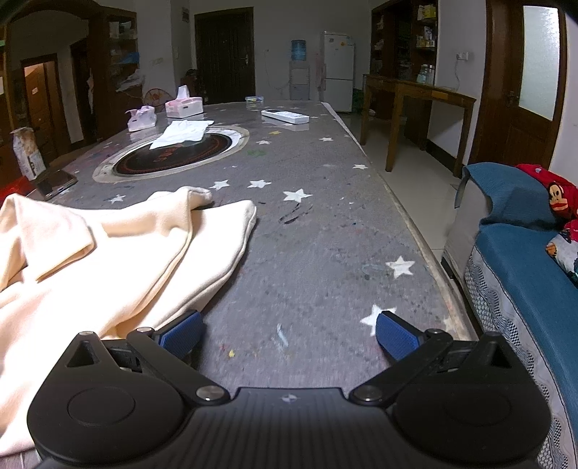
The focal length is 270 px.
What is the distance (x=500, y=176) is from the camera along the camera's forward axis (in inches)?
29.90

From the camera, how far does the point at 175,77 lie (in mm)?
3255

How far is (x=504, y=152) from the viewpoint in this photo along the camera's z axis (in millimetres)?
1574

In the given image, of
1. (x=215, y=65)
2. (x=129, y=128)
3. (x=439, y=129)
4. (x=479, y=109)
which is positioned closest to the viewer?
(x=129, y=128)

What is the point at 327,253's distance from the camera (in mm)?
210

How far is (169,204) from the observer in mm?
199

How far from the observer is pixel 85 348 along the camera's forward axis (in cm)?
6.8

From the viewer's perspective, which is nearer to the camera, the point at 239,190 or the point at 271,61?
the point at 239,190

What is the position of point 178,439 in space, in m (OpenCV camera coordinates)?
(-0.021, 0.036, 0.039)

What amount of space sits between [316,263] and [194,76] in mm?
4691

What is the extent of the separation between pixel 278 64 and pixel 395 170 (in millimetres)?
3287

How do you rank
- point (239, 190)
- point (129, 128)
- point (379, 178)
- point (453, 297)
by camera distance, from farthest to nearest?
point (129, 128), point (379, 178), point (239, 190), point (453, 297)

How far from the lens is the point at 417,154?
8.226 feet

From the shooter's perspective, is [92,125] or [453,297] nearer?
[453,297]

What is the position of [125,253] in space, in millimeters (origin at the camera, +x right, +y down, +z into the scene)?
(-137, 3, 195)

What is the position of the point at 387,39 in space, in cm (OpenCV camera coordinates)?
(153.2, -327.0, 300.1)

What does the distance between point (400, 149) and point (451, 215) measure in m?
1.372

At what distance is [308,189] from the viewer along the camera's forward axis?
29.7cm

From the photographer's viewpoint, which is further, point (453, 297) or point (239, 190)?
point (239, 190)

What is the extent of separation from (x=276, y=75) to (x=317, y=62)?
756mm

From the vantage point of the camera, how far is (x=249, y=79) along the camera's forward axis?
401.2 centimetres

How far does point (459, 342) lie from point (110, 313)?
0.177 meters

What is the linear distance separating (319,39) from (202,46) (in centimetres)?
205.3
